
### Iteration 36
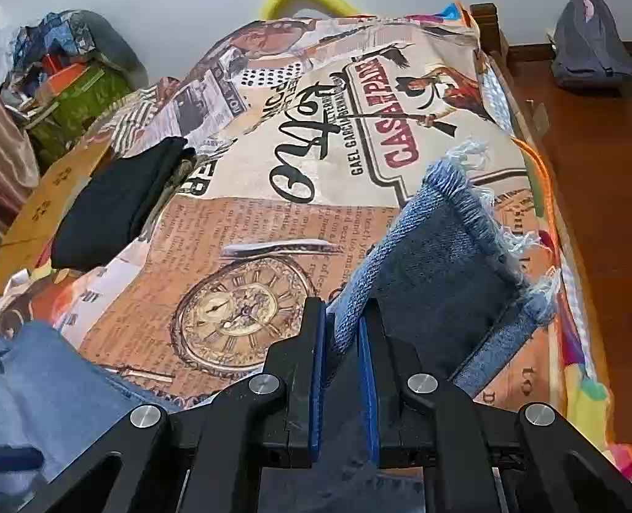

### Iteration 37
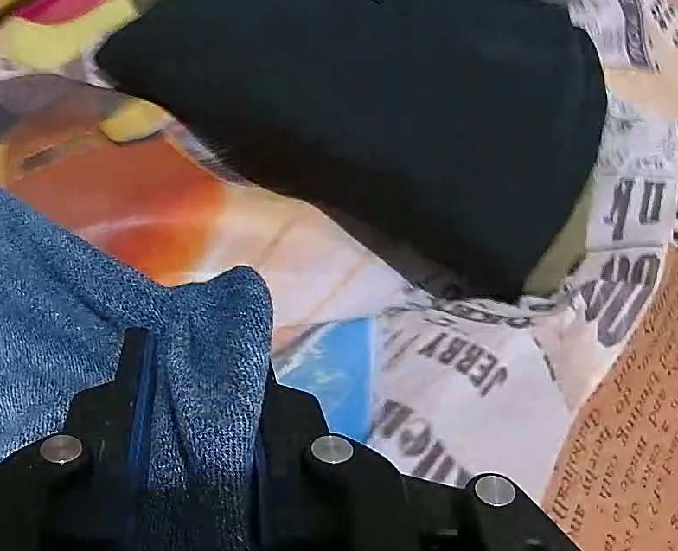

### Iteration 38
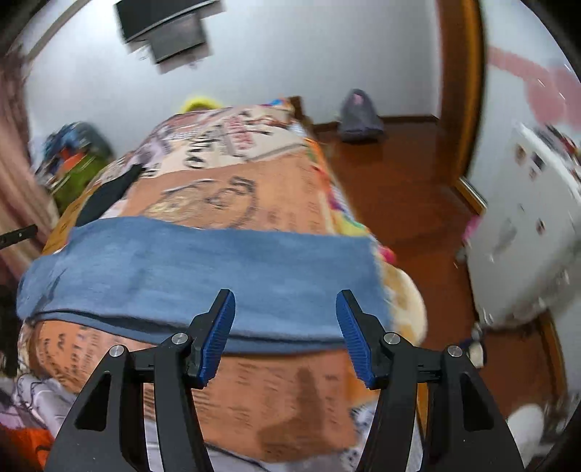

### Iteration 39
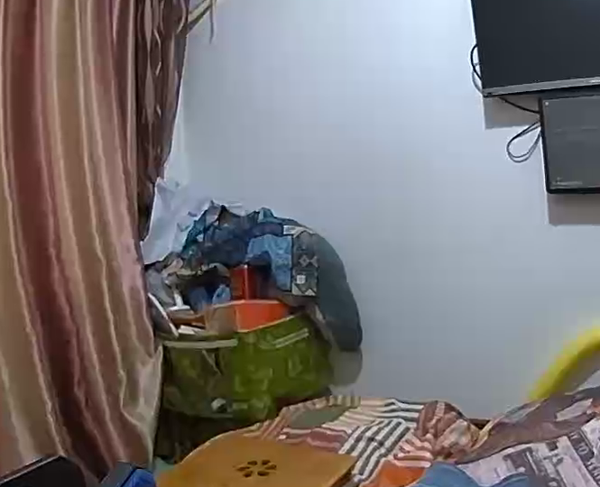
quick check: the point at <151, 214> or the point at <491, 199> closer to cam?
the point at <491, 199>

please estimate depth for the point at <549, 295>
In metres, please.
1.589 meters

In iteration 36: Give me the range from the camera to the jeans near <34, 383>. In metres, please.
0.296 meters

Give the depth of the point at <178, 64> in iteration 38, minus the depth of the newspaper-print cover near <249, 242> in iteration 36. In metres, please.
0.700 meters

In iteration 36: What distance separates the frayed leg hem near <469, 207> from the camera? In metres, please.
0.109 meters

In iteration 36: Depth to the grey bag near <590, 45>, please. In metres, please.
0.956 meters

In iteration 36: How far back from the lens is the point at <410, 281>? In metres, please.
0.114 meters

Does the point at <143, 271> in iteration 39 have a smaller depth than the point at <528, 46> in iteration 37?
no

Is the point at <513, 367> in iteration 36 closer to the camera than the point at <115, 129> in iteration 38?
yes

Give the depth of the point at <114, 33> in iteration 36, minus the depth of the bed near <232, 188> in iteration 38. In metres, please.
0.998 meters

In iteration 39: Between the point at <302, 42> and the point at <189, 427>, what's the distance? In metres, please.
1.523 meters

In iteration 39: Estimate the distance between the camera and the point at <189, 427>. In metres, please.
2.009 meters

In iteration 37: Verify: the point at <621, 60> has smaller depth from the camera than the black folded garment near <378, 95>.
no

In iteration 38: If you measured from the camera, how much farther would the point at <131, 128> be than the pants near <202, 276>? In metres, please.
1.117 meters

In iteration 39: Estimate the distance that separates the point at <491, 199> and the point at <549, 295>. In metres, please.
0.352 meters

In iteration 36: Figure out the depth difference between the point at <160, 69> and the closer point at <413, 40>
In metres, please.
1.108 meters

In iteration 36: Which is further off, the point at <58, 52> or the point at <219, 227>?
the point at <58, 52>

